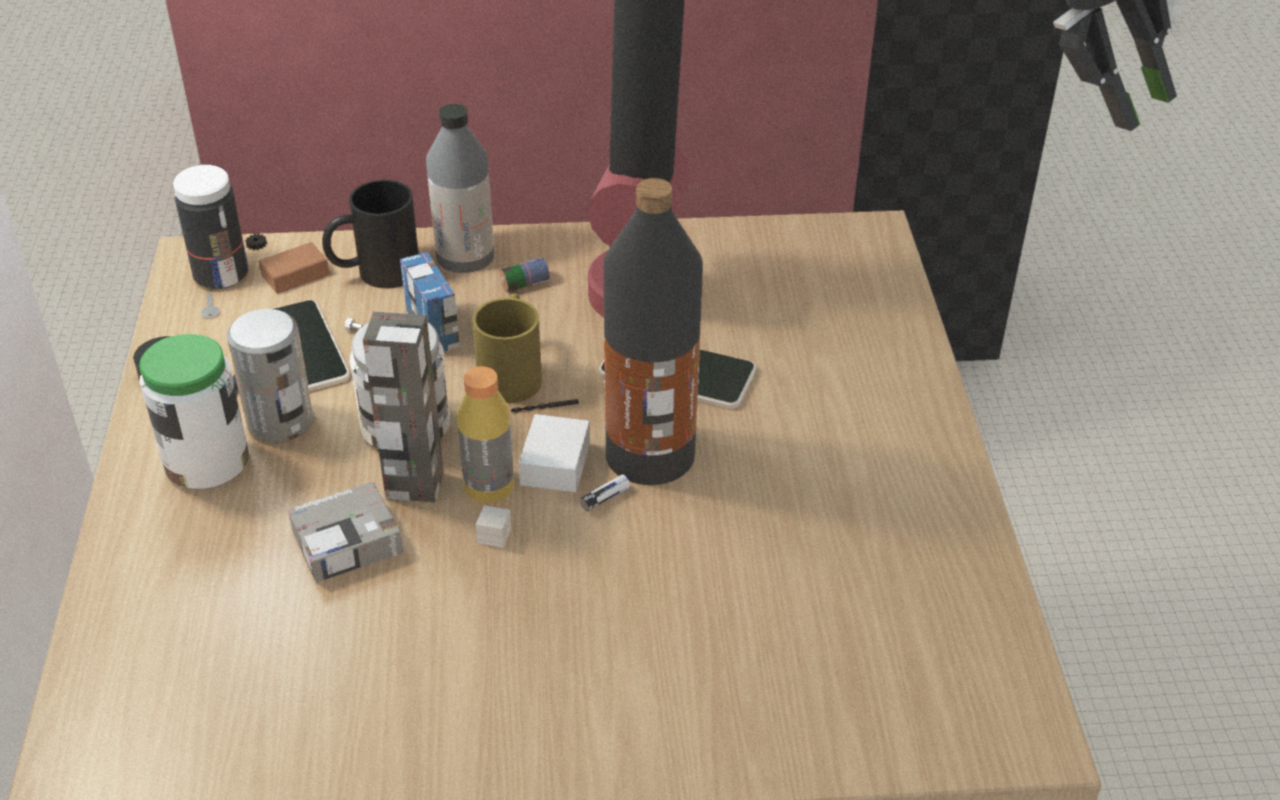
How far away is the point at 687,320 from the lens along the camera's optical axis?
1373 mm

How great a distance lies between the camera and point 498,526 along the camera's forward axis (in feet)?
4.643

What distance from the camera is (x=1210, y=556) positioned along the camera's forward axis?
2.595m

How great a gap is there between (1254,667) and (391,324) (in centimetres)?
165.4

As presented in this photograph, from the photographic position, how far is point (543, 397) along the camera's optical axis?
5.201 ft

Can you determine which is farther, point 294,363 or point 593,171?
point 593,171

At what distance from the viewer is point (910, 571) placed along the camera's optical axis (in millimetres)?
1411

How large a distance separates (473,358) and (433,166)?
213 mm

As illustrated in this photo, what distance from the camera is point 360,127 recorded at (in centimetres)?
204.8

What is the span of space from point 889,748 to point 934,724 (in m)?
0.047

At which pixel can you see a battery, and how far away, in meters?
(604,493), 1.465 meters

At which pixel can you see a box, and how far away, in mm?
(554, 453), 1478 mm

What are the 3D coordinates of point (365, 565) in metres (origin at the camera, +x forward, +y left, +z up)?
(1.411, 0.249, -0.150)

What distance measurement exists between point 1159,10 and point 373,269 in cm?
84.5

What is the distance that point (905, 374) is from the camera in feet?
5.302

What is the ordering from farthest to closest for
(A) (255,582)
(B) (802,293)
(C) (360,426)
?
1. (B) (802,293)
2. (C) (360,426)
3. (A) (255,582)

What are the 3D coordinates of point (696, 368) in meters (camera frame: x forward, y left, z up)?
(1.431, -0.052, 0.029)

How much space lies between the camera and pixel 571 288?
1.721m

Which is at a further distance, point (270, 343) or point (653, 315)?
point (270, 343)
